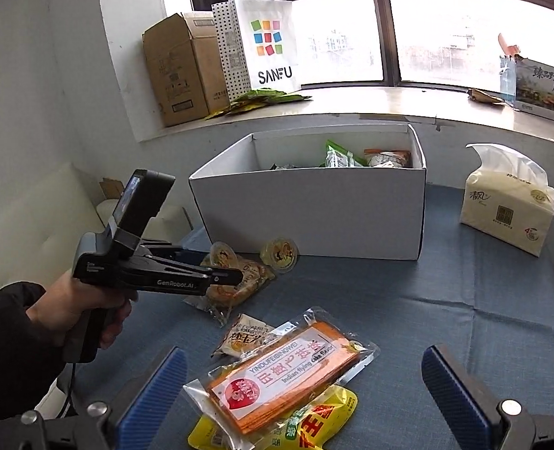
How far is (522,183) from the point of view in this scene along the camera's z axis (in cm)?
26.7

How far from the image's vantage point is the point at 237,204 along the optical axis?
1.167ft

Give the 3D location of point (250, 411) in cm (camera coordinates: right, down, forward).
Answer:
(-2.1, 12.7, 16.6)

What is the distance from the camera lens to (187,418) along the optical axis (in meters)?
0.205

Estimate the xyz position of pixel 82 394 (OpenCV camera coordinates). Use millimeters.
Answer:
(-243, 189, 237)

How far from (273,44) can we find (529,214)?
95.1 centimetres

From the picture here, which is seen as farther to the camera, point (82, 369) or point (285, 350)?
point (82, 369)

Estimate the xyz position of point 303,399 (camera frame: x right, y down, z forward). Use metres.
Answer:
(0.018, 0.128, 0.181)

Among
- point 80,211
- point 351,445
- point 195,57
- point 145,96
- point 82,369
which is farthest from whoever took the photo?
point 80,211

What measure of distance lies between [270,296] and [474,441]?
279 mm

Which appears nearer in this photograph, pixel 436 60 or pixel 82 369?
pixel 82 369

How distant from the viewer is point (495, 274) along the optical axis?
10.21 inches

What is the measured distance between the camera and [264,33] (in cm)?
83.3

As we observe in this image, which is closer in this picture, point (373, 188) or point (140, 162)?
point (373, 188)

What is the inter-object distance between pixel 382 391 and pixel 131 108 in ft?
3.438

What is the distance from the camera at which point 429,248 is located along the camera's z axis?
0.327 m

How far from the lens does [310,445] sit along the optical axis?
0.485 ft

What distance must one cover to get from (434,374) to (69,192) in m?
1.456

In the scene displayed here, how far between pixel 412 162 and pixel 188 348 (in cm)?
40.3

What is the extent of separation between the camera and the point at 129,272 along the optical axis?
0.698 ft

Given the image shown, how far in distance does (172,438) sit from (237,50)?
0.970 metres

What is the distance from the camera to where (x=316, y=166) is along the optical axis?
504 millimetres

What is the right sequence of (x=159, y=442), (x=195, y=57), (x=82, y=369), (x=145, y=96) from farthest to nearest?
(x=145, y=96)
(x=195, y=57)
(x=82, y=369)
(x=159, y=442)
